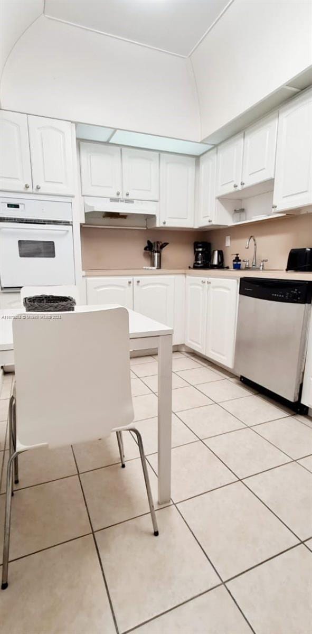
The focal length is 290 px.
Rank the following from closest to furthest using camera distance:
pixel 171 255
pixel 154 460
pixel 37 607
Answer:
1. pixel 37 607
2. pixel 154 460
3. pixel 171 255

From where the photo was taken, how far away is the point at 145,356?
3.23 metres

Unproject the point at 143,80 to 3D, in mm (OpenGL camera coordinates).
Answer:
(-109, 2124, -2637)

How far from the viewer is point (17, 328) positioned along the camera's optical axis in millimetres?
793

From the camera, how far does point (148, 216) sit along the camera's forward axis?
133 inches

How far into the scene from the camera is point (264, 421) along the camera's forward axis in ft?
6.23

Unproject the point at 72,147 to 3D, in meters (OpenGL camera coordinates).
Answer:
(-0.73, 1.47, -2.54)

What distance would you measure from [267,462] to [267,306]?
1030 millimetres

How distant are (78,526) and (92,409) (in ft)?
1.86

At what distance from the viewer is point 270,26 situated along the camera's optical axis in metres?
1.95

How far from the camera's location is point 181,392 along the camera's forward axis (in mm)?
2332

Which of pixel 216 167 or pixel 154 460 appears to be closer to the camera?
pixel 154 460

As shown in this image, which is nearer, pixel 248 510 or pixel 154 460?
pixel 248 510

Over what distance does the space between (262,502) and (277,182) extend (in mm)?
2091

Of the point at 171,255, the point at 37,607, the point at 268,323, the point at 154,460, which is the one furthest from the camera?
the point at 171,255

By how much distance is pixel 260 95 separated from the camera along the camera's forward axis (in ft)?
7.08

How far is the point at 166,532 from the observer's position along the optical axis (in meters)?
1.12

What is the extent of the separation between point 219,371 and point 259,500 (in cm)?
154

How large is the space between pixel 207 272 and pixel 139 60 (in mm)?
1910

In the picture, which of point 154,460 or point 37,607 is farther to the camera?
point 154,460

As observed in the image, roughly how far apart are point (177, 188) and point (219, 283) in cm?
131

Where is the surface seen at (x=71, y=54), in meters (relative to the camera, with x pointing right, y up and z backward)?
(-0.69, 2.12, -2.37)

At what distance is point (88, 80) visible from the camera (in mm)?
2494
